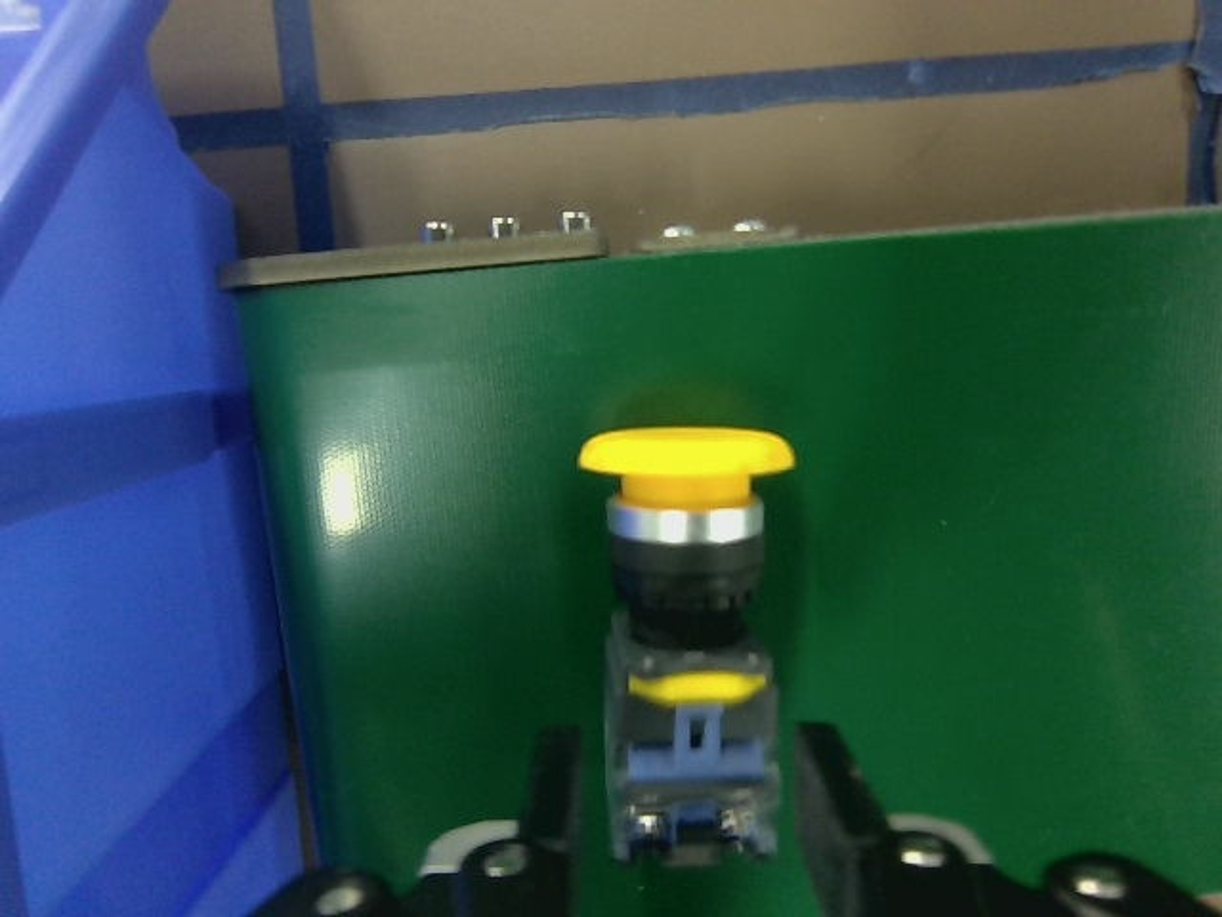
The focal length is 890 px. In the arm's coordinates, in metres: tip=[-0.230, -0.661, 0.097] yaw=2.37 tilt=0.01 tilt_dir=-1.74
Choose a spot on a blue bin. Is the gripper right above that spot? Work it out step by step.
Blue bin: at (146, 788)
Where the gripper would land: (682, 758)
Gap right in the image ~ -0.103 m
Gap up in the image ~ -0.003 m
Image right, in the arm's axes = (cos(yaw), sin(yaw)) = (cos(2.37), sin(2.37)) = (-0.717, 0.697)
Image up, in the arm's axes = (-sin(yaw), cos(yaw)) = (-0.697, -0.717)
Move = gap right * image right + gap up * image up = -0.103 * (-0.717, 0.697) + (-0.003) * (-0.697, -0.717) = (0.076, -0.070) m
Target = tip + move = (-0.230, -0.661) + (0.076, -0.070) = (-0.154, -0.731) m
Distance to move = sqrt(0.076**2 + (-0.070)**2) = 0.103 m
Lined up (within 0.02 m)? 0.103 >= 0.02, so no
